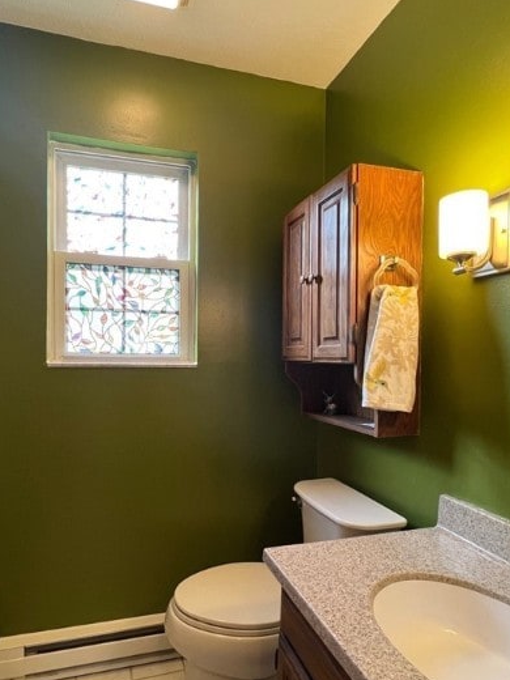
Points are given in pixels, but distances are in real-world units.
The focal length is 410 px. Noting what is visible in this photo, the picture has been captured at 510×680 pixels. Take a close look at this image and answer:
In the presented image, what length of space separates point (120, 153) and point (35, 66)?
1.37ft

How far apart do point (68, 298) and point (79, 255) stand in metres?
0.18

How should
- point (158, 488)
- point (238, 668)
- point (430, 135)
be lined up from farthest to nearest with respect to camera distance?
point (158, 488) > point (430, 135) > point (238, 668)

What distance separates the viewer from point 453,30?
135cm

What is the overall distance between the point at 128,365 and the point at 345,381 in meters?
0.92

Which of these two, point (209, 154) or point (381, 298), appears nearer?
point (381, 298)

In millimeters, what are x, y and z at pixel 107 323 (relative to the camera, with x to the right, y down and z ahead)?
(-635, -66, 1689)

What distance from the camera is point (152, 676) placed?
150cm

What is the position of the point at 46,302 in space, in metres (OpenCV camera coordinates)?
(-0.83, -0.14, 1.54)

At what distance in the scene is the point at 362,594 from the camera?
84 cm

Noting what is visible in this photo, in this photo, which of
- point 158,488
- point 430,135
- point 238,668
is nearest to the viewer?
point 238,668

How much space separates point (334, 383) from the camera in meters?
1.84

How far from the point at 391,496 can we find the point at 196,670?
88 cm

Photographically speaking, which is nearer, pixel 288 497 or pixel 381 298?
pixel 381 298

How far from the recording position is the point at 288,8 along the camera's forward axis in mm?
1564

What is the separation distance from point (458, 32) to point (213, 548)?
200 centimetres

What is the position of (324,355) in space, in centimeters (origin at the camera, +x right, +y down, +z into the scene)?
(23, 6, 146)

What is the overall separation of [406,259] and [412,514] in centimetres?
83

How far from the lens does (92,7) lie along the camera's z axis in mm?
1495

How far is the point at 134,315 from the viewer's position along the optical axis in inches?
68.3

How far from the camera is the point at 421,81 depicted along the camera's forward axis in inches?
57.0

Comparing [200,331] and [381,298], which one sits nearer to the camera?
[381,298]

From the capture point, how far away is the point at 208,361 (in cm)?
175
